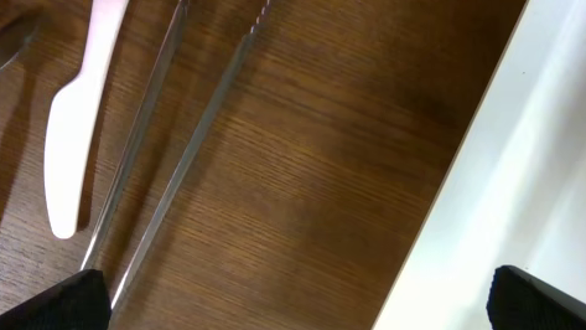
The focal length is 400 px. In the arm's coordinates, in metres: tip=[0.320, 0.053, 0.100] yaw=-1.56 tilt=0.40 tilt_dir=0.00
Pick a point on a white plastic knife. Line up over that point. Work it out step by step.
White plastic knife: pixel (68, 138)
Going straight down, the gripper lands at: (299, 202)
Gap right in the picture ≈ -0.113 m
Gap up in the picture ≈ 0.032 m
Picture right, in the arm's axes = (cos(yaw), sin(yaw)) = (cos(-1.56), sin(-1.56)) = (0.011, -1.000)
Picture up, in the arm's axes = (-sin(yaw), cos(yaw)) = (1.000, 0.011)
Move = gap right * picture right + gap up * picture up = -0.113 * (0.011, -1.000) + 0.032 * (1.000, 0.011) = (0.031, 0.113) m
Goal = tip + move = (0.320, 0.053) + (0.031, 0.113) = (0.351, 0.166) m
Length of the move = sqrt(0.031^2 + 0.113^2) = 0.117 m
Lined up to begin with (within 0.02 m)? 0.117 >= 0.02, so no
